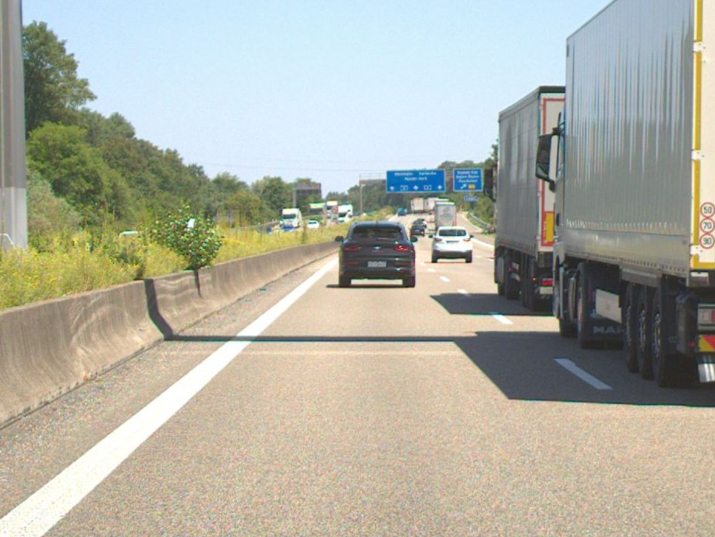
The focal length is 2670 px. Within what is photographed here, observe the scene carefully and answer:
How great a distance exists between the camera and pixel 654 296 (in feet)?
92.4

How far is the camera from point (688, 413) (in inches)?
853

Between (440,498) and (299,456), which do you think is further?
(299,456)

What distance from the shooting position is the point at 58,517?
13939 millimetres

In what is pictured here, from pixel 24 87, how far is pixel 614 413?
50.1 ft

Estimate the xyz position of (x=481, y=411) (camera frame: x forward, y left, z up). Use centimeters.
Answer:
(2198, -102, -117)

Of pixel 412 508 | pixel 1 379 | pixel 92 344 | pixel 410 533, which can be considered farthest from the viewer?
pixel 92 344

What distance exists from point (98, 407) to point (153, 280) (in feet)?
38.0

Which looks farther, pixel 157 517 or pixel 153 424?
pixel 153 424

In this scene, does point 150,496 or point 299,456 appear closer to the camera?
point 150,496

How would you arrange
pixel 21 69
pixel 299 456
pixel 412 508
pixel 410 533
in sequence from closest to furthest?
pixel 410 533 < pixel 412 508 < pixel 299 456 < pixel 21 69

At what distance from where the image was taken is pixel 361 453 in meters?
18.0

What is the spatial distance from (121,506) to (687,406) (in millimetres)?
9118

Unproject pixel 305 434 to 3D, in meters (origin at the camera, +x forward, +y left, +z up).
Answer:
(19.60, 0.38, -1.21)

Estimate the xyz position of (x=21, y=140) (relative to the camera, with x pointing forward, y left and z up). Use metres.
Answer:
(34.97, 4.39, 1.66)

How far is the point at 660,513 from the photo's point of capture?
14.3m

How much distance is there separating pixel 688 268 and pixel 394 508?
34.6 feet

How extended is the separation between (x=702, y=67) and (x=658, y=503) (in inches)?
370

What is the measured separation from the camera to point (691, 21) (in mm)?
24368

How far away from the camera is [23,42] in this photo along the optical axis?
3503 cm

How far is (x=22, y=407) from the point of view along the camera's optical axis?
66.0ft

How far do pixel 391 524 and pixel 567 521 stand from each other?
3.09 feet

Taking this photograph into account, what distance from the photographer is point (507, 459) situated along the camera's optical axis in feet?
57.6
